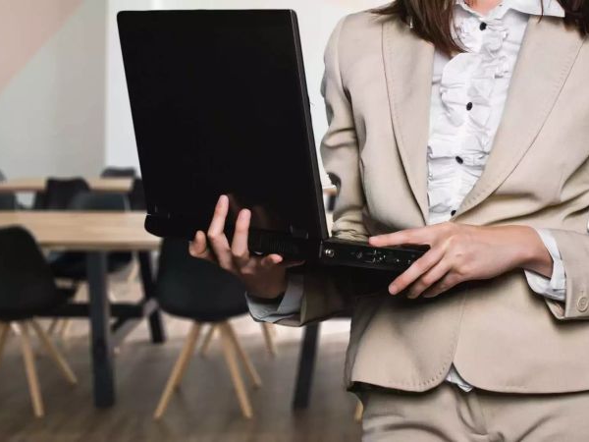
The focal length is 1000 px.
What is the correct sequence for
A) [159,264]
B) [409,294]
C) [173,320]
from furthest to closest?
[173,320] > [159,264] > [409,294]

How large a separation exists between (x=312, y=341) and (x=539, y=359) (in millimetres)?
3550

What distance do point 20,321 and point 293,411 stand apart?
136 cm

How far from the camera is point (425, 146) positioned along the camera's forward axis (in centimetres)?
119

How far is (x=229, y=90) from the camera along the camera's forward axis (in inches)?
45.0

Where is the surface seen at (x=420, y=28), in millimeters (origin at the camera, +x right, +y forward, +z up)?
(158, 1247, 240)

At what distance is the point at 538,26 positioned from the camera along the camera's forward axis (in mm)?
1212

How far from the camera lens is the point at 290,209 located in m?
1.14

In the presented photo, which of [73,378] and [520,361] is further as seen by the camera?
[73,378]

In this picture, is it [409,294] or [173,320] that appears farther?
[173,320]

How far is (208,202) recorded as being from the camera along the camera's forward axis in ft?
3.99

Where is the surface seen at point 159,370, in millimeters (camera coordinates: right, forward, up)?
(-716, 5317, -795)

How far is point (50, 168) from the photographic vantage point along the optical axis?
1118 centimetres

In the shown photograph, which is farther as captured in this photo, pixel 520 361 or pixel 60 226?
pixel 60 226

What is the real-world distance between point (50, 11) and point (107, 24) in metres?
1.04

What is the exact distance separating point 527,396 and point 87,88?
10382 millimetres

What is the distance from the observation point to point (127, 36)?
3.90 feet

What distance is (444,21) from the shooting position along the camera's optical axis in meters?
1.23

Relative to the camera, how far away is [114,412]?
15.0ft

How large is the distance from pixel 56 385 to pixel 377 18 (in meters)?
4.11

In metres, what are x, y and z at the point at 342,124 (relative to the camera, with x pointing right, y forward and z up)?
(0.06, 1.28, 0.12)

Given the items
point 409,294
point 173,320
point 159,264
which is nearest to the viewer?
point 409,294

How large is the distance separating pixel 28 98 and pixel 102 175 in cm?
236
